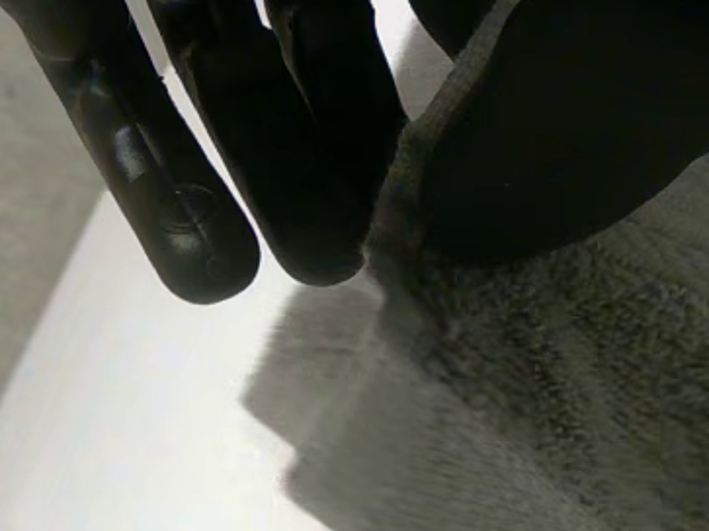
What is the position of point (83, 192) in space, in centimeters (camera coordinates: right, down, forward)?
(-23.7, -6.4, 69.3)

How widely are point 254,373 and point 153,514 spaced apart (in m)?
0.099

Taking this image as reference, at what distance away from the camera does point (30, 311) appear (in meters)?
0.687

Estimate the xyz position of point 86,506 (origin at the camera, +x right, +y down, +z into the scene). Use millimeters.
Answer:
(-161, 146, 470)

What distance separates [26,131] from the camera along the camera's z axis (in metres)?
0.662

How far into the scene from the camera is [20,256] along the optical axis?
0.676 meters

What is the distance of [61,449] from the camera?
0.537m

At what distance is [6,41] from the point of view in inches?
25.34

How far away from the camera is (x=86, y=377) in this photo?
0.551 metres

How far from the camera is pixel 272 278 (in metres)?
0.404

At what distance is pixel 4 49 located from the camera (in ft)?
2.112

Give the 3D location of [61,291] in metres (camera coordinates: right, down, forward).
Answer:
(-0.249, 0.023, 0.674)

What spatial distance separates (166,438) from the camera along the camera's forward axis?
16.71 inches
